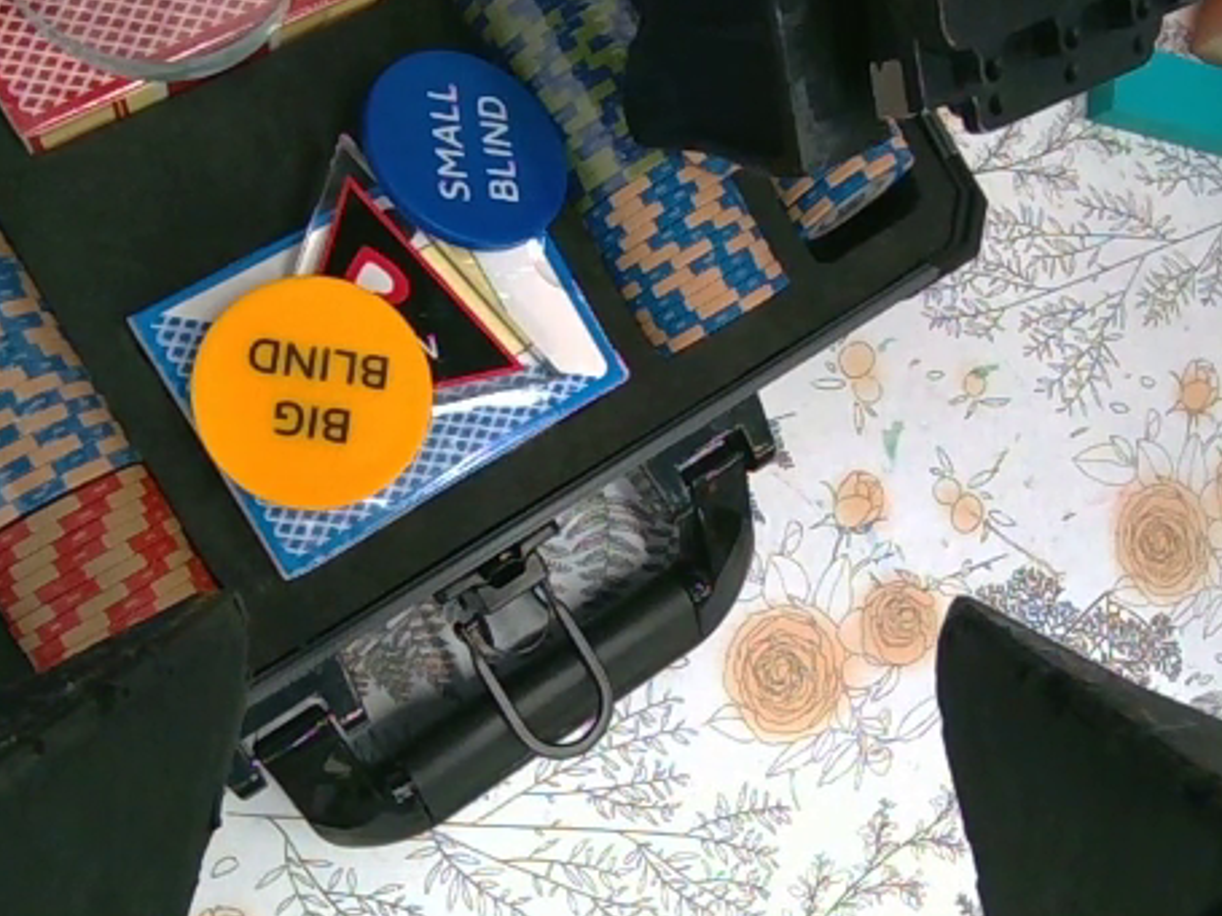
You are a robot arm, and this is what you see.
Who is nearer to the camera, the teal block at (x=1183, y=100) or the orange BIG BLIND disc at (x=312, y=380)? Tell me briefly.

The orange BIG BLIND disc is closer.

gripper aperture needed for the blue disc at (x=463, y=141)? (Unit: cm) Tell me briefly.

Around 4.7 cm across.

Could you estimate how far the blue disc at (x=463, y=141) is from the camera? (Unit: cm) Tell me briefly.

Approximately 25.6 cm.

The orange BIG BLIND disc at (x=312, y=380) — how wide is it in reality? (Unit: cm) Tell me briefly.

Looks like 4.8 cm.

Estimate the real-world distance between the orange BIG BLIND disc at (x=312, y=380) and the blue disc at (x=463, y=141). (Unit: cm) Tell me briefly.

roughly 6.5 cm

